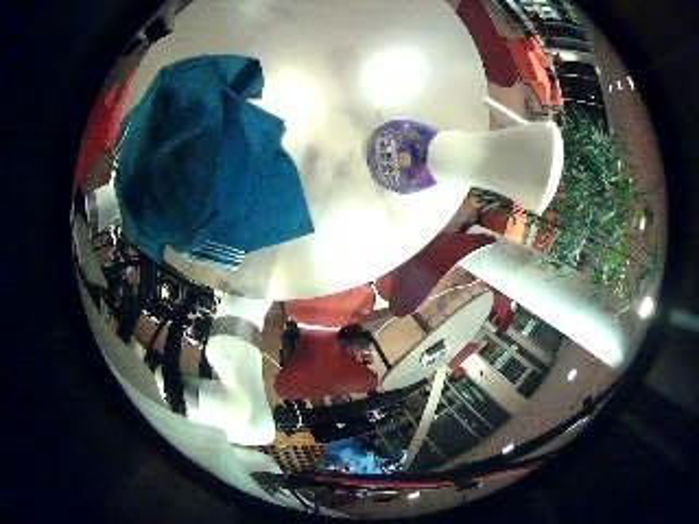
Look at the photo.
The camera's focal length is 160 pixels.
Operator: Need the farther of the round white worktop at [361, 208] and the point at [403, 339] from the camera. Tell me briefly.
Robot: Farther: the point at [403, 339]
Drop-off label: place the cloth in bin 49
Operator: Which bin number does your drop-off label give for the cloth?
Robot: The label says the cloth goes in bin 49.
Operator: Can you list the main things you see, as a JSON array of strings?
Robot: ["blue cloth", "purple round object", "white table", "red chairs", "green plant"]
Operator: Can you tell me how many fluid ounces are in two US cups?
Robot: Two US cups hold 16 US fluid ounces.
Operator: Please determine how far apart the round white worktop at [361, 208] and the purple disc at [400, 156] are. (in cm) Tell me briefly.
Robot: Straight line: 13.0 centimeters.
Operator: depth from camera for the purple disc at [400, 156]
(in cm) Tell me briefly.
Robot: 19.0 centimeters or so.
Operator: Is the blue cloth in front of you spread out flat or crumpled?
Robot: Crumpled, loosely folded
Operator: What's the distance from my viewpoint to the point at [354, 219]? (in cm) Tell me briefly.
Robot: 29.4 centimeters or so.
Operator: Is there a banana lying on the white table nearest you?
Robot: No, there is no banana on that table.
